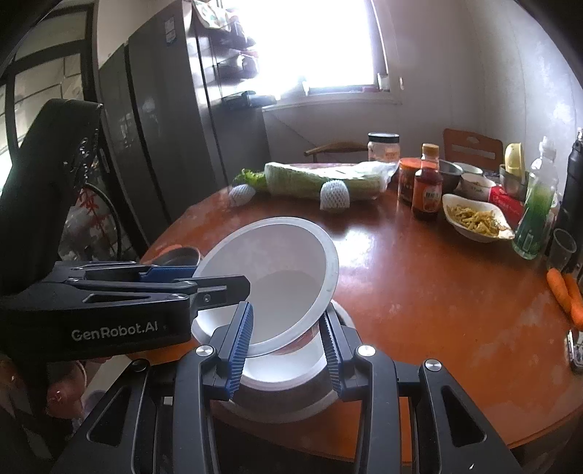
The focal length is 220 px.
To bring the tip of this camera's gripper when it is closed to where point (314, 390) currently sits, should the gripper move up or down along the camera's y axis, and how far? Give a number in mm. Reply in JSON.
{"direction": "down", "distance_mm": 74}

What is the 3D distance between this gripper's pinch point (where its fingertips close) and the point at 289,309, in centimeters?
3.4

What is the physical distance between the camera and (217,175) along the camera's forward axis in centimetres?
101.1

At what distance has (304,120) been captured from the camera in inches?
51.45

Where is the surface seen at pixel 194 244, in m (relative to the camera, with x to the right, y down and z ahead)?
(-0.194, -0.009, 0.444)

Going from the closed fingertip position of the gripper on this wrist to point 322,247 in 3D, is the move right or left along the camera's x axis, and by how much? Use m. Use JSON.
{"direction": "right", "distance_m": 0.021}

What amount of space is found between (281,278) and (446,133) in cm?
129.9

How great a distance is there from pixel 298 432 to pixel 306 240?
0.172 meters

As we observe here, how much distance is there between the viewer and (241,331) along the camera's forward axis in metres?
0.094

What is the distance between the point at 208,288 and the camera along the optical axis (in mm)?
119

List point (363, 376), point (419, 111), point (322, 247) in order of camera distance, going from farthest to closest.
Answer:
point (419, 111), point (322, 247), point (363, 376)

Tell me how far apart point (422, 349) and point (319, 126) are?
4.703ft

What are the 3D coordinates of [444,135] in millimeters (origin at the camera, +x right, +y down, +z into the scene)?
(858, -624, 892)

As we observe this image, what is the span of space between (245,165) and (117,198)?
3.533 ft

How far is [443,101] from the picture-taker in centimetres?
90.3

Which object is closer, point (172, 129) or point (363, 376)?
point (363, 376)

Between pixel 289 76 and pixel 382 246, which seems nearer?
pixel 382 246

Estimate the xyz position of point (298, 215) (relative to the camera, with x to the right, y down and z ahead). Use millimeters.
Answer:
(25, -72, 479)

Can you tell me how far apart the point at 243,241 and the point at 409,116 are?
1434mm

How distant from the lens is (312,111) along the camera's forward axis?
1.257 meters

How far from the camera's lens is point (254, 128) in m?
1.256

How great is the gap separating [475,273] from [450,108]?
4.339 ft

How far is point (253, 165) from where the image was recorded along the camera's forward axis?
1306mm

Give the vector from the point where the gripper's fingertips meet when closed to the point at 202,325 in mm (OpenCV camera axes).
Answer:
(-58, 14, 6)

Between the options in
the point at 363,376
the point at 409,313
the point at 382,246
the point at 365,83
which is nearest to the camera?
the point at 363,376

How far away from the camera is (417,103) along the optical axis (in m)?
0.989
